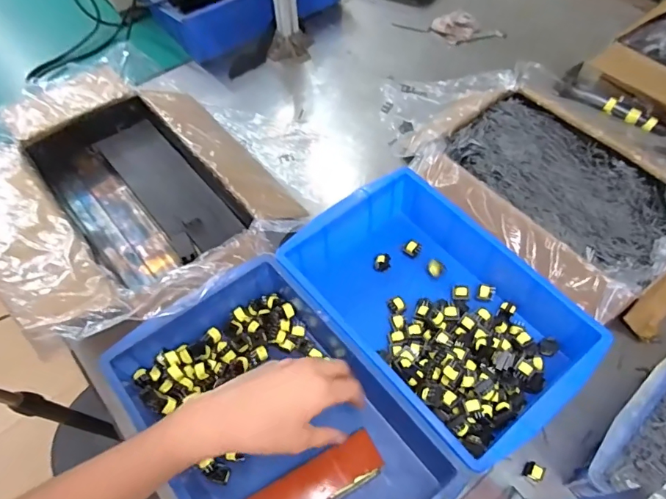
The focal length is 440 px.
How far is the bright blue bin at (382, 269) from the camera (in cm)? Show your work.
Endpoints: (339, 201), (555, 415)
True size: about 40.3 cm
Size in the image = sqrt((555 - 339)^2 + (415 - 201)^2) = 304 px
Distance = focal length * true size / size in the image = 440 * 40.3 / 304 = 58.3 cm
